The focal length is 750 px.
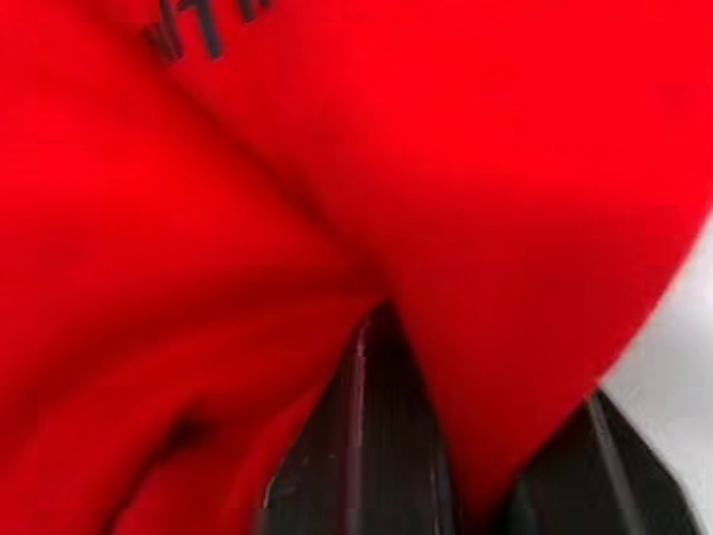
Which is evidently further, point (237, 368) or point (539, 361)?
point (237, 368)

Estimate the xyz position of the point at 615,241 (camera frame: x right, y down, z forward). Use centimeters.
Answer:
(2.3, -0.2, 6.5)

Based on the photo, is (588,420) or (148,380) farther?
(148,380)

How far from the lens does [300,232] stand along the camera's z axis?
93mm

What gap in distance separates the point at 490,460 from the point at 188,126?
2.40 inches

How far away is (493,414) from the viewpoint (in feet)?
0.212

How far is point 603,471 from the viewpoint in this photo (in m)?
0.061

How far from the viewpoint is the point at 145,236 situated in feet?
0.319

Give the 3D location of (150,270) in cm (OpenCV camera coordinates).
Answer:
(-2.6, 0.0, 9.7)

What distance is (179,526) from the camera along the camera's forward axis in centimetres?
9.5

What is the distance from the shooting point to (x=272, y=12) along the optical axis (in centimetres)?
8.8

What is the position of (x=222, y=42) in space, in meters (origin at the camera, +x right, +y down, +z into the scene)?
(-0.017, -0.028, 0.093)

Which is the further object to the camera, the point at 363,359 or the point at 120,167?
the point at 120,167

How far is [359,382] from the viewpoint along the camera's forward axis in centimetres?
6.8

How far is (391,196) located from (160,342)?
0.042m

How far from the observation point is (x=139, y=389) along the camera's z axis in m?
0.099

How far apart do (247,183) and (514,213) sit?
4.2 centimetres

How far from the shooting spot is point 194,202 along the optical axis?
0.097m

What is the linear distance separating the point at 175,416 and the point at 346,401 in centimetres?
3.8
